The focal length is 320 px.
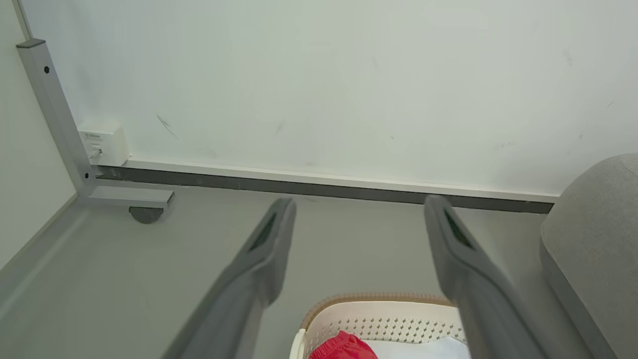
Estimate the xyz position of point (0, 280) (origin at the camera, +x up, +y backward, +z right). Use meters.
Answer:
(-0.168, -0.558, -0.528)

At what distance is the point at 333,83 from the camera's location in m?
0.717

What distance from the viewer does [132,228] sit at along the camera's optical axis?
0.761 metres

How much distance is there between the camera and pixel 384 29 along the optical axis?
2.118ft

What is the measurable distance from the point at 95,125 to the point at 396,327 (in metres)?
0.798

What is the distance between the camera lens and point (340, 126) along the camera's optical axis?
775 millimetres

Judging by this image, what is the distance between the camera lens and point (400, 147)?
31.40 inches

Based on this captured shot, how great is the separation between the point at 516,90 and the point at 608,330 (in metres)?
0.509

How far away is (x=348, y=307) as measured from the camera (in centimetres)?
47.0

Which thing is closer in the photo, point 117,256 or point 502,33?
point 502,33

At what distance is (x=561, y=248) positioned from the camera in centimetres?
57.9

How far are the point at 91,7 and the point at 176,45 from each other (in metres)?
0.170

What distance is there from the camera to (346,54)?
2.227ft

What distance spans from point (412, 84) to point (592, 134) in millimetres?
494

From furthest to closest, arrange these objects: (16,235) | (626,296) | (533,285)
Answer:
(533,285), (16,235), (626,296)

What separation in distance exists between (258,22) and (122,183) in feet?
1.779

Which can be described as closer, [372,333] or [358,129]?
[372,333]

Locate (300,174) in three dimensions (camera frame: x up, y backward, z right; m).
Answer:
(0.013, -0.855, -0.046)

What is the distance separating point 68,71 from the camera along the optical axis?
74.5cm

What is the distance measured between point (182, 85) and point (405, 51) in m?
0.497

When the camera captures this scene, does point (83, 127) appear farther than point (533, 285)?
Yes

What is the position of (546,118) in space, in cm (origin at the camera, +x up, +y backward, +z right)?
(14.9, -72.3, 55.4)

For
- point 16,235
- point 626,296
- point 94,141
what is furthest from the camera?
point 94,141
